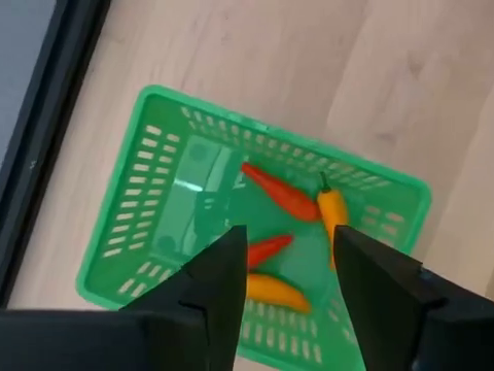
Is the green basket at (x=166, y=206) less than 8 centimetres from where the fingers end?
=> no
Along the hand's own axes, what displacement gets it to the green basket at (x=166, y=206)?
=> 7.3 centimetres to the left, 3.0 centimetres down and 10.4 centimetres forward
